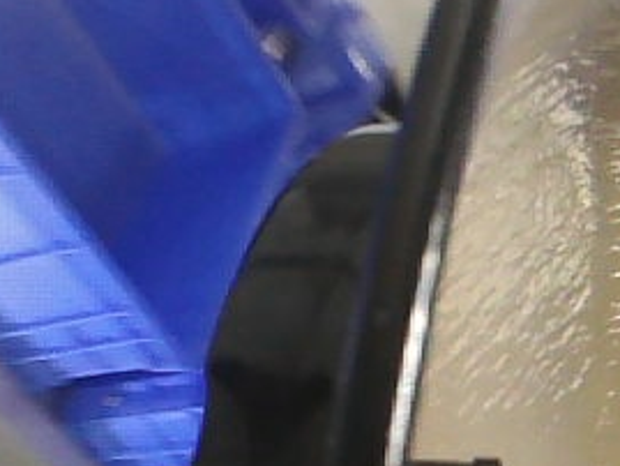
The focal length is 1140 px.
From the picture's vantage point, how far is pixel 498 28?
103 mm

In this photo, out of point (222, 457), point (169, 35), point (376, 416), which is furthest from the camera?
point (169, 35)

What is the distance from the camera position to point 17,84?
919mm

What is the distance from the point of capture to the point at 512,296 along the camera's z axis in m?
0.19

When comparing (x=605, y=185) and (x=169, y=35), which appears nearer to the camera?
(x=605, y=185)

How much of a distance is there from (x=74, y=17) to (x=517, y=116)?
2.669 ft

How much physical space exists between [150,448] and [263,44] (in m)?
0.37

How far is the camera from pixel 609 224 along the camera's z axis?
0.21 m

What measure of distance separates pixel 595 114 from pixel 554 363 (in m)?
0.04

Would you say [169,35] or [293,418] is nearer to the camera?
[293,418]

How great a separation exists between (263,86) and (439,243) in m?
0.93

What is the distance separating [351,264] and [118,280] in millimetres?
650

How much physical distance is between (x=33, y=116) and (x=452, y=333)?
809mm

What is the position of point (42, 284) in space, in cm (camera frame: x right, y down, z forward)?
(-18.0, 3.5, 77.1)

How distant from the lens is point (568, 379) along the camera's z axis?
0.21m

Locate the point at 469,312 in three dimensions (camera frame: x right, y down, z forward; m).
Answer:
(0.024, 0.012, 0.174)

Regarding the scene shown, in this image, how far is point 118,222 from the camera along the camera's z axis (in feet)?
3.21

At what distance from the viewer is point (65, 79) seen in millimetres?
925

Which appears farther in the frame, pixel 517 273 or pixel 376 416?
pixel 517 273

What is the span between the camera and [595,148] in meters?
0.20

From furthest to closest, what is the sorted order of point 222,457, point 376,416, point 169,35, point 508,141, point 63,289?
1. point 169,35
2. point 63,289
3. point 508,141
4. point 222,457
5. point 376,416

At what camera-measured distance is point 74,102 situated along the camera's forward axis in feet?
3.06

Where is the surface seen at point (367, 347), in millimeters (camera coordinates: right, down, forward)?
(5, 9, 89)
